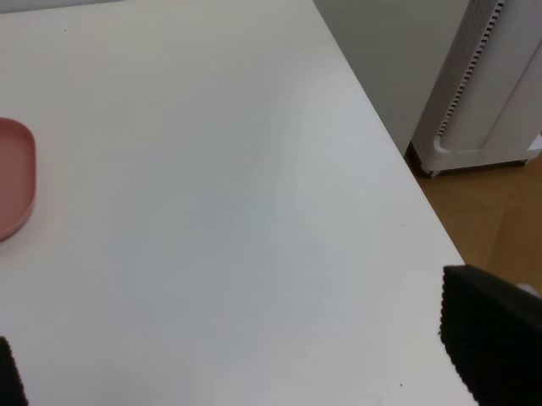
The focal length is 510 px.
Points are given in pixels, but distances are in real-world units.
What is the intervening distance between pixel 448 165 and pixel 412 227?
107.4cm

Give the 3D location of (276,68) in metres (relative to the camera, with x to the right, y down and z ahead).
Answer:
(0.008, -0.147, 0.546)

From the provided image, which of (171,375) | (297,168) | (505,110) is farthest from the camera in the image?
(505,110)

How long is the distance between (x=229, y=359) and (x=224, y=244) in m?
0.097

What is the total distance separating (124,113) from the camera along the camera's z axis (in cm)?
50.1

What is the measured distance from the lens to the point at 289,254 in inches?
16.44

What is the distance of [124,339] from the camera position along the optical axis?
37.0 cm

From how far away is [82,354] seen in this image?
14.22 inches

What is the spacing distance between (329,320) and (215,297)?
89mm

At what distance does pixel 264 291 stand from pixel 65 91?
29.4cm

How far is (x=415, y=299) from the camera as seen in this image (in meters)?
0.395

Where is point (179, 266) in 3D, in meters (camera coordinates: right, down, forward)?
(-0.072, 0.048, 0.407)

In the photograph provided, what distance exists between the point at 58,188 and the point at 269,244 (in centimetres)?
19.1

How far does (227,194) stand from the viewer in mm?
450

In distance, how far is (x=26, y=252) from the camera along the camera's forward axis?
0.409 m

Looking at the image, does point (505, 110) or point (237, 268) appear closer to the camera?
point (237, 268)

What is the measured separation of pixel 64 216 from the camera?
43.0 cm

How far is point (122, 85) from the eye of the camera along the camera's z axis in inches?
20.57

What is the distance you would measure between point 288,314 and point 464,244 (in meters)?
1.129

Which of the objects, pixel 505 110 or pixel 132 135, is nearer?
pixel 132 135

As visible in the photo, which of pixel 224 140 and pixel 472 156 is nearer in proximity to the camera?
pixel 224 140

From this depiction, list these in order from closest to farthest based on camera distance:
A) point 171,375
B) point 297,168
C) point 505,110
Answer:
point 171,375 < point 297,168 < point 505,110

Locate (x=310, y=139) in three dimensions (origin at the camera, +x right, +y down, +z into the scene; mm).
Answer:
(40, -64, 489)
